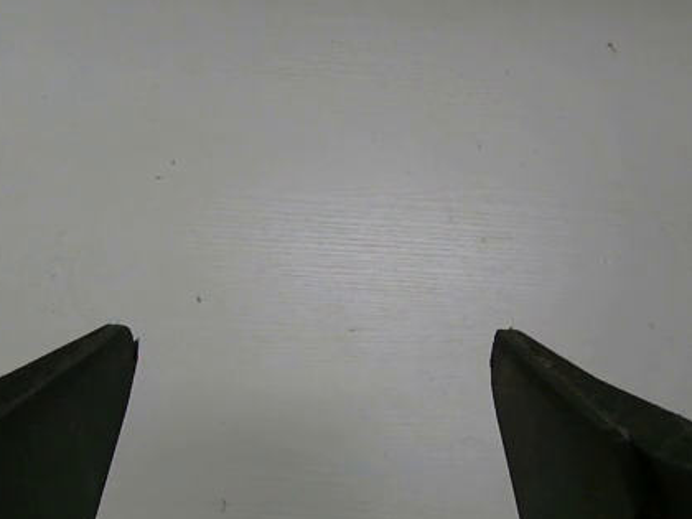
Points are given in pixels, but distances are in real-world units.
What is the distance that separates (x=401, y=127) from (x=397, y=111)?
0.014m

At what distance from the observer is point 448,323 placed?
0.456 metres

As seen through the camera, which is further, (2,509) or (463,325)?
(463,325)

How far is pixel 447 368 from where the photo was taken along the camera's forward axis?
44.8cm

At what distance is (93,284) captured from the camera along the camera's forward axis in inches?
17.75

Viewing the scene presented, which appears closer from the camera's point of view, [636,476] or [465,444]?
[636,476]

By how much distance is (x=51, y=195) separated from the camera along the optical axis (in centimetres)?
46.5

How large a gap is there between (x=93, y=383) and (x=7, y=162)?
409 mm

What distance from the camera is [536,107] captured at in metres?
0.500

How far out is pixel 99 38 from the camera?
49.7 centimetres

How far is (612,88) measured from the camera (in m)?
0.507

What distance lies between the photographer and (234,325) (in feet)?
1.471

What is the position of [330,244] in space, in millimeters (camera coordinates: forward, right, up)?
(465, -11, 10)

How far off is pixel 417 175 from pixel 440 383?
0.498 ft

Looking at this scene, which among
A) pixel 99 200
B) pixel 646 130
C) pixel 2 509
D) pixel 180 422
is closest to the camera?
pixel 2 509

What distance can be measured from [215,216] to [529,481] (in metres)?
0.376

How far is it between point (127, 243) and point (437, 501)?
0.279 m

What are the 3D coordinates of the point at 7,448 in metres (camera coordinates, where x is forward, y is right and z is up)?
(0.094, -0.050, -0.028)

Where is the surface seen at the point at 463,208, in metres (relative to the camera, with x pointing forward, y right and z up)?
(0.477, 0.086, 0.037)

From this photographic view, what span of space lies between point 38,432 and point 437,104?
0.436 metres

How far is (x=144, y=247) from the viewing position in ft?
1.505

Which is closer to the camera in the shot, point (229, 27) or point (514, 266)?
point (514, 266)

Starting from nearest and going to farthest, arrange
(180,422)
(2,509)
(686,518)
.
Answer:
(686,518), (2,509), (180,422)
